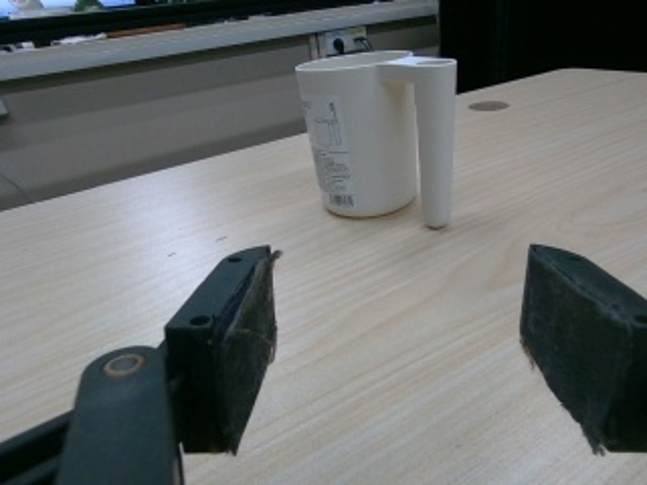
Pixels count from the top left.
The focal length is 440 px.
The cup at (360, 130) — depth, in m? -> 0.26 metres
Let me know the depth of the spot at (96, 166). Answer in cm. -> 153 centimetres
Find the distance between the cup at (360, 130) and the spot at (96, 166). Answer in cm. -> 149 centimetres
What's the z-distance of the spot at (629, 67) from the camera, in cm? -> 106 centimetres
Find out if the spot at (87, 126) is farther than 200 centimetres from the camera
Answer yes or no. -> no
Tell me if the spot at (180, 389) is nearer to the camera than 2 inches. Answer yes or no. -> no
